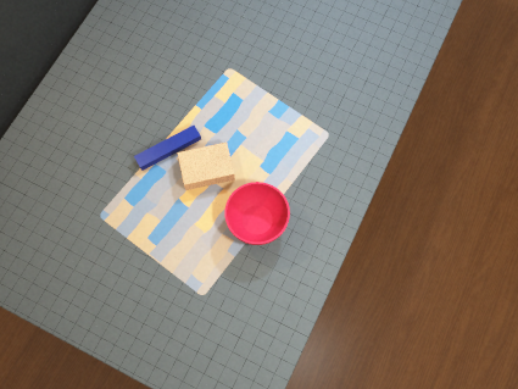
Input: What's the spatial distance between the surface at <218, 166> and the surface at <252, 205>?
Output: 116 millimetres
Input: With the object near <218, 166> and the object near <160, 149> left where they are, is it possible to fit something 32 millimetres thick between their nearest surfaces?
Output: no
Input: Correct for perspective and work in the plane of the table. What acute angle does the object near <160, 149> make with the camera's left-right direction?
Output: 31°
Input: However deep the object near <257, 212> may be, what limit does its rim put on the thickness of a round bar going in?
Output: 130 millimetres
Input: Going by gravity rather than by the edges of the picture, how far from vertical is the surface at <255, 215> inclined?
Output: 90°
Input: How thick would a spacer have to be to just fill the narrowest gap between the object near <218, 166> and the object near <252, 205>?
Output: 42 millimetres
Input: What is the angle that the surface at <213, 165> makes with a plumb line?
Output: 90°
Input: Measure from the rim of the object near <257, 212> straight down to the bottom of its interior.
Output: 55 millimetres
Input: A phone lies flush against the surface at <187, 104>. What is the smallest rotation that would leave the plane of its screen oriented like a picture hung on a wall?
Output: 90°
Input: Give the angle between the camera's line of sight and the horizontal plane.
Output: 70°
